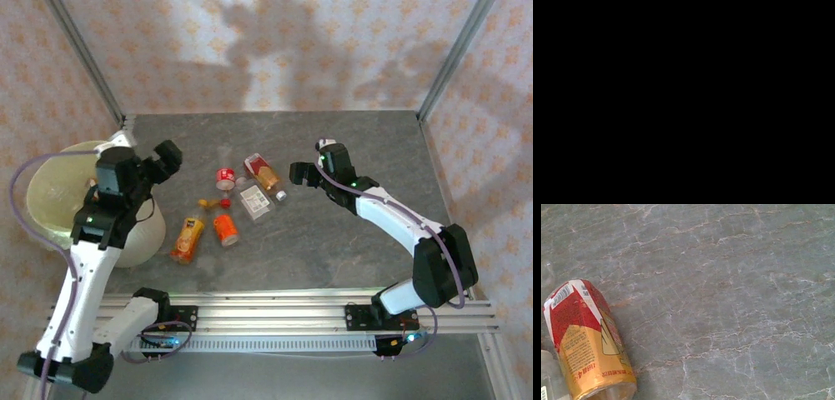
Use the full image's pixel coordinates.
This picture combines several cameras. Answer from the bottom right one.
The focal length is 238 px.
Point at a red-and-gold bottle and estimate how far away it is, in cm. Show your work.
Pixel: (591, 359)
Edges: (563, 373), (625, 352)
Size in the image = √((625 − 563)² + (373 − 352)²) = 65 px
Physical size ≈ 6.4 cm
Distance from the camera = focal length × physical size ÷ size in the image = 238 × 6.4 ÷ 65 = 23.4 cm
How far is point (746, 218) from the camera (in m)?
0.32
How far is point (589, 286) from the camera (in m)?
0.28
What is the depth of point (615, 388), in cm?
22.2
